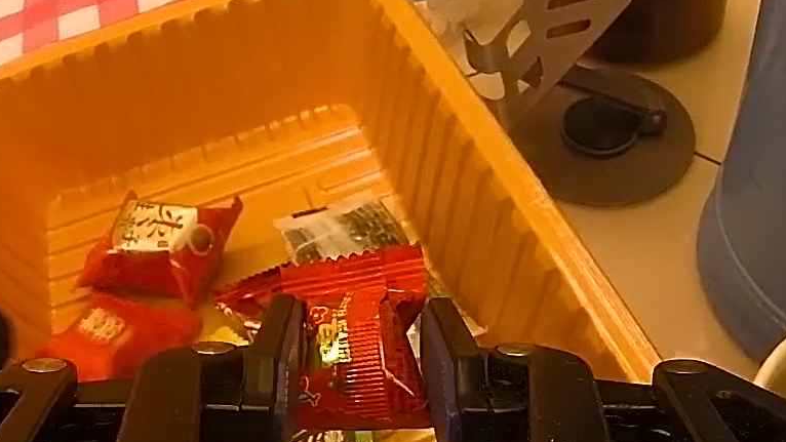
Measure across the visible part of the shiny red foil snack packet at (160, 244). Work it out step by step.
True span: about 3.6 cm
Edges: (152, 293), (168, 203)
Span in the image = sqrt((168 - 152)^2 + (293 - 203)^2) = 91 px
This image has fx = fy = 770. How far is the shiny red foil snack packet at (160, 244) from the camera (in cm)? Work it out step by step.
Distance from the camera = focal length * true span / span in the image = 770 * 3.6 / 91 = 30.5 cm
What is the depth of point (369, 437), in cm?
22.5
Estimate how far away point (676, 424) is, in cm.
7.6
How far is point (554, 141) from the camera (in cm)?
33.3
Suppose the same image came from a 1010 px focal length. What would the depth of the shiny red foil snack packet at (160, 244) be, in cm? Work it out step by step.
Distance from the camera = focal length * true span / span in the image = 1010 * 3.6 / 91 = 40.0 cm
